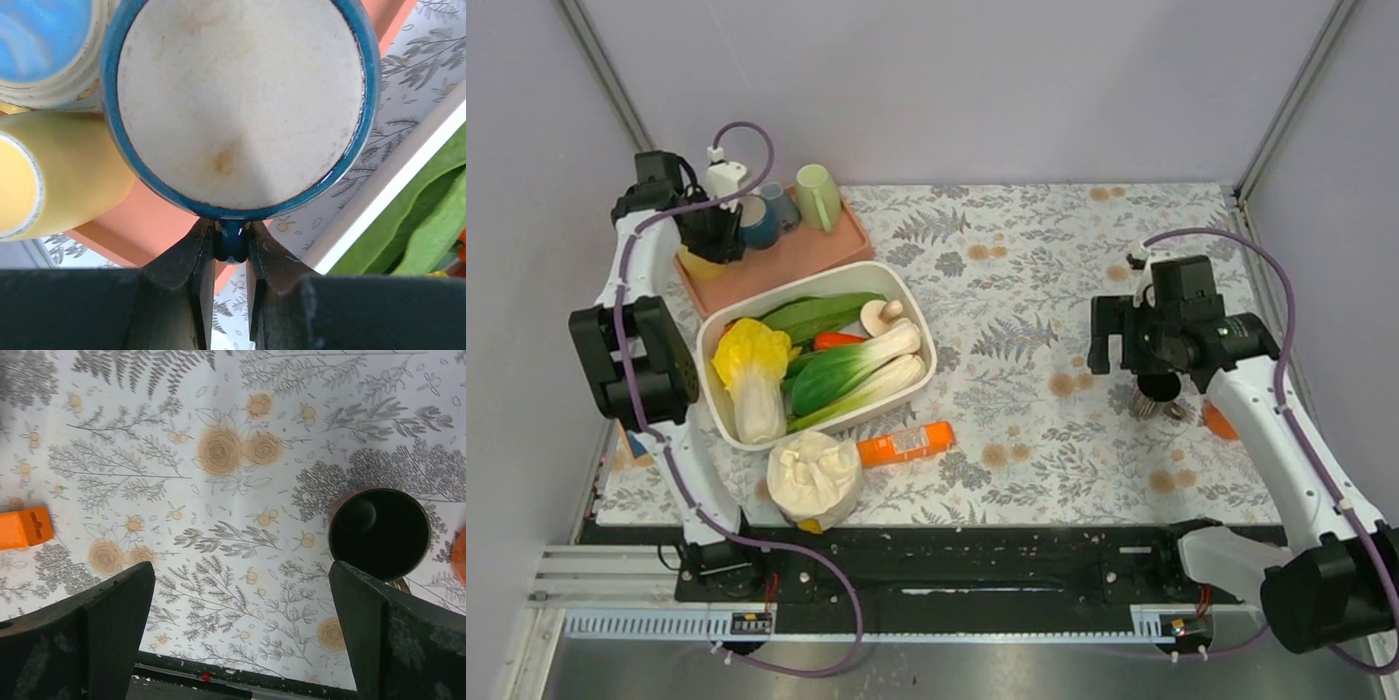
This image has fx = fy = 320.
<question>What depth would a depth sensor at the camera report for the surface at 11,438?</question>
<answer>33.7 cm.</answer>
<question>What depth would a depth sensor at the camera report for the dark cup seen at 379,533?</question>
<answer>27.7 cm.</answer>
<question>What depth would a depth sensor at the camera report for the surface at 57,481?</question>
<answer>33.8 cm.</answer>
